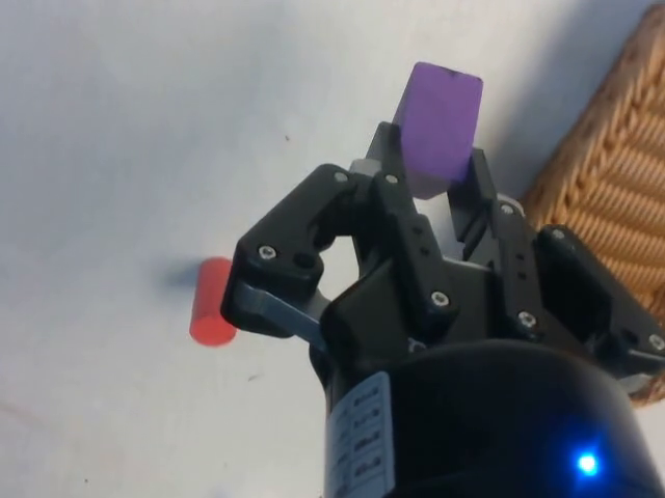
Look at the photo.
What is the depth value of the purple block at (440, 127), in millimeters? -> Maybe 237mm.
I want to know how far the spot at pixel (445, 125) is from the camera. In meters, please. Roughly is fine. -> 0.24m.
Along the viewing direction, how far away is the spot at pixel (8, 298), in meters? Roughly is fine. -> 0.45m from the camera.
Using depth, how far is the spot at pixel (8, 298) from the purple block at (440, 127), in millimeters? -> They're about 355mm apart.
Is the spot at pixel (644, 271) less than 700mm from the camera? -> Yes
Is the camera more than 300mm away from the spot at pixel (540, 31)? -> Yes
